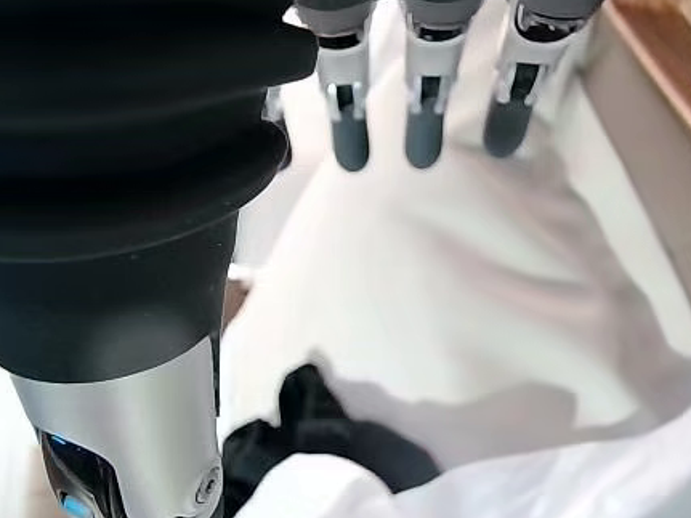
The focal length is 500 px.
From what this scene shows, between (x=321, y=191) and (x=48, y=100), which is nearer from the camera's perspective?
(x=48, y=100)

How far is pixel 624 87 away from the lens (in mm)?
441

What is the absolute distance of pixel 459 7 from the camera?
0.113 meters

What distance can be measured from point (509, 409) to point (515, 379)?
0.84 inches

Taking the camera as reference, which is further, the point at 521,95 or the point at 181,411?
the point at 521,95

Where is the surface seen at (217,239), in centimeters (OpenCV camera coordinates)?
(-1.7, -0.2, 6.7)

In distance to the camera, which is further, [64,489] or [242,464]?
[242,464]

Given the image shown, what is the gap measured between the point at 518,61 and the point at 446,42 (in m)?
0.022

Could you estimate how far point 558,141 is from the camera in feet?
1.450

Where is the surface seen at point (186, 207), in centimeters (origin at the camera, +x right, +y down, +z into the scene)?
(-1.8, -0.6, 5.7)

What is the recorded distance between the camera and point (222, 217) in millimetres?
62

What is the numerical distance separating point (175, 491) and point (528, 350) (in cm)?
29.4

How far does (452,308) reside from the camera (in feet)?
1.232

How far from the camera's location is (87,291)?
0.061 meters

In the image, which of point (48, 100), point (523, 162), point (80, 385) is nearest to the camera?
point (48, 100)

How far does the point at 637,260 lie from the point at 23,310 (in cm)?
40.8

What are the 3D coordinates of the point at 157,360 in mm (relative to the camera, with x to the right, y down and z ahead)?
(-27, 14, 71)

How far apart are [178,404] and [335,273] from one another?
0.399 meters

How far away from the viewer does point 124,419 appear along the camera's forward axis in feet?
0.246

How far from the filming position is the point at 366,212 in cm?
47.0

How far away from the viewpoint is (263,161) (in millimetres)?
67

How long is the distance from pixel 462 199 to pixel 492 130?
0.252 meters

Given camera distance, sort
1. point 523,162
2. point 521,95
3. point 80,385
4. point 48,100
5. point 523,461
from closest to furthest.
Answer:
point 48,100, point 80,385, point 521,95, point 523,461, point 523,162
